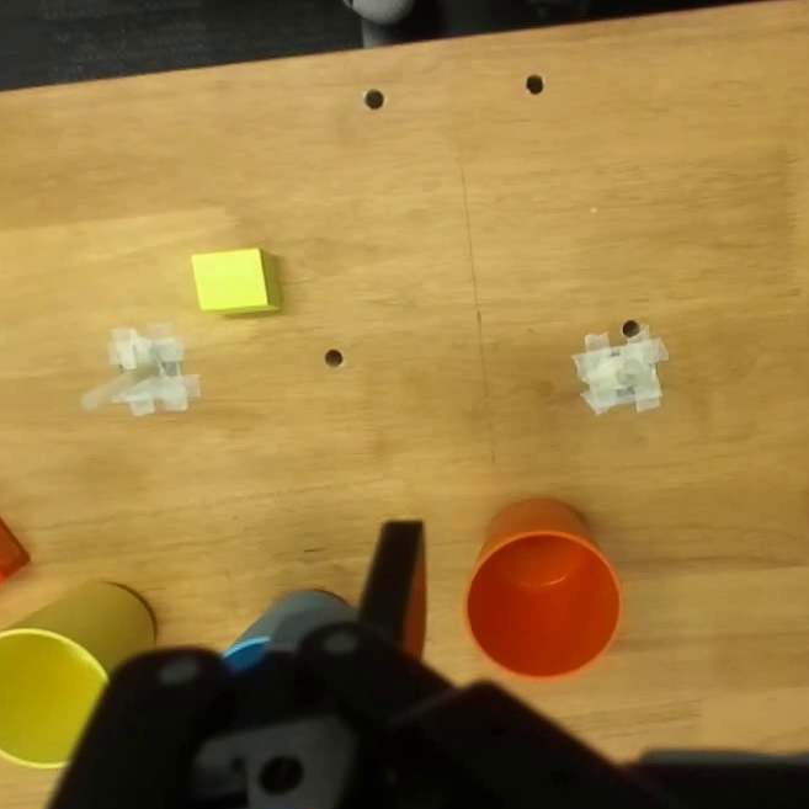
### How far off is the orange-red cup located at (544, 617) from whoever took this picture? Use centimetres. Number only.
49.4

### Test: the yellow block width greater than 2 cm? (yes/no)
yes

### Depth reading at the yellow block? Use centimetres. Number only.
45.1

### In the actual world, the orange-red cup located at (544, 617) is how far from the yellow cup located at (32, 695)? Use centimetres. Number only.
28.2

